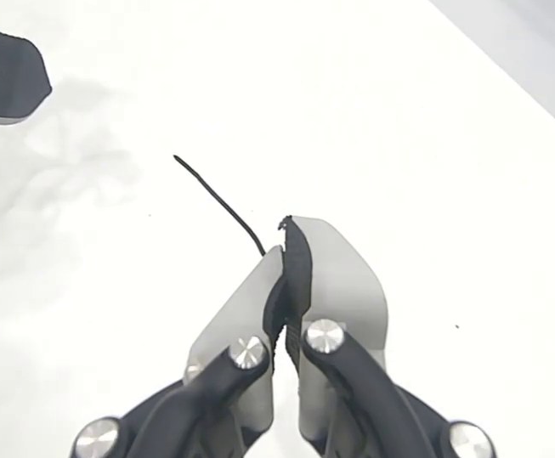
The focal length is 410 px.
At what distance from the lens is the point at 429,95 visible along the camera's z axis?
393 mm

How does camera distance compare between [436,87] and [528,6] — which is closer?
[436,87]

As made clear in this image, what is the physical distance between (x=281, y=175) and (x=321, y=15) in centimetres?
21.0

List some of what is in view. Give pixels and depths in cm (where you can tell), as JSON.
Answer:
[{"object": "white table", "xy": [424, 120], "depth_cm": 38.1}, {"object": "thin black zip tie", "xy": [218, 200]}]

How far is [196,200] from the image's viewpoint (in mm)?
346

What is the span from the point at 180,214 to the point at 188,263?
0.153 ft

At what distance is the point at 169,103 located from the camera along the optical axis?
0.389 m

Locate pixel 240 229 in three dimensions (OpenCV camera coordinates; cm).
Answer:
(-2.9, 0.1, 33.5)

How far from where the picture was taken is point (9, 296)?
1.014 ft

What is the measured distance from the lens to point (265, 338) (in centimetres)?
9.5

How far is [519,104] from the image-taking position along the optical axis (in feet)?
1.274

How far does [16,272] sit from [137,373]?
0.439 feet

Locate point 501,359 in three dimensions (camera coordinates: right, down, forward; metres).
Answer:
(0.177, 0.103, 0.287)

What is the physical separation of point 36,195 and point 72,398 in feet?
0.591

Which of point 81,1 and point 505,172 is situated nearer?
point 505,172

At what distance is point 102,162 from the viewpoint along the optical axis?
0.361 meters

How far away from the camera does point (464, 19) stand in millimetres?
1321
